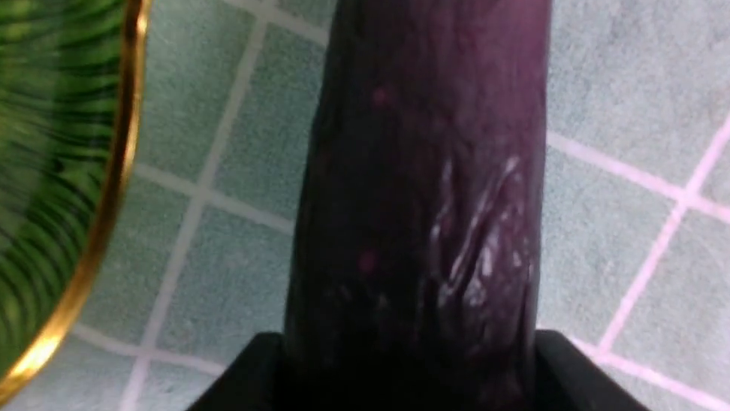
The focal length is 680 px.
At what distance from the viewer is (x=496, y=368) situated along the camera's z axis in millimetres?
92

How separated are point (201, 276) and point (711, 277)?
0.108 m

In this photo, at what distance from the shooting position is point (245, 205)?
0.468 ft

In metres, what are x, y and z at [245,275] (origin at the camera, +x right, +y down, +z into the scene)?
(-0.026, 0.015, 0.146)

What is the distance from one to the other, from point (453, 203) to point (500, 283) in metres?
0.013

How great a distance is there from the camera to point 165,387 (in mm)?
155

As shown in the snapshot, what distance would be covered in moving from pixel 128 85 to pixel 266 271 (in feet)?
0.152

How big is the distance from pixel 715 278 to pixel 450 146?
0.281 ft

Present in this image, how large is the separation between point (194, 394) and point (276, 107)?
0.068 meters

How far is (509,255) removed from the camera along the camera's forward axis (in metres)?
0.092

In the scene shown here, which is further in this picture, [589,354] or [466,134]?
[589,354]

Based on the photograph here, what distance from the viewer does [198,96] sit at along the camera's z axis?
0.138 meters

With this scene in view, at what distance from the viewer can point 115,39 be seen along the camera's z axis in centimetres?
12.9

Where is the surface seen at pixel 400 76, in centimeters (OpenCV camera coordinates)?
(0.5, -1.7, 8.9)

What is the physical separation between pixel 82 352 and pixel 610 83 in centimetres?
12.6

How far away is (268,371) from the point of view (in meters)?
0.100

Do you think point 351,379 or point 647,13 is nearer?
point 351,379

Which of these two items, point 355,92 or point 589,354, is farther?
point 589,354

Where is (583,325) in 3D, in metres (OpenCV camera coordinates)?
(0.047, 0.026, 0.146)

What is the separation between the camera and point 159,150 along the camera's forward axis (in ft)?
0.460

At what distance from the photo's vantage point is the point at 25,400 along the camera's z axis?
0.156 m
